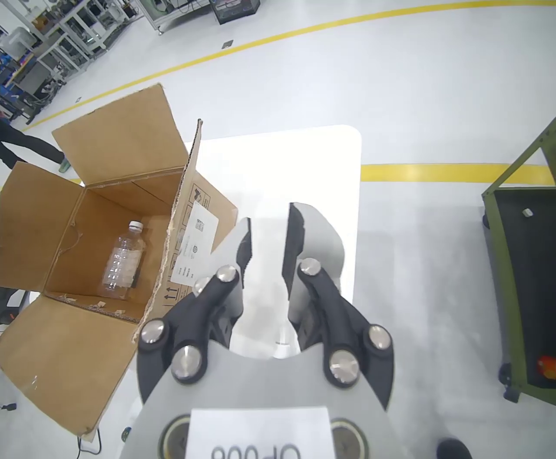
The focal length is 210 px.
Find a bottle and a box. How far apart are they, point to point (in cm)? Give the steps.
Bottle: pixel (122, 261), depth ~ 46.8 cm
Box: pixel (74, 244), depth ~ 41.5 cm
Offset in the image plane ~ 8.2 cm
Depth offset = 46.8 - 41.5 = 5.3 cm
Straight-line distance = sqrt(offset in the image plane**2 + depth offset**2) = sqrt(8.2**2 + 5.3**2) = 9.8 cm
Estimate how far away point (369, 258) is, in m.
0.880
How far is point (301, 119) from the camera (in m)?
1.337
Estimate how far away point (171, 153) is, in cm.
32.6
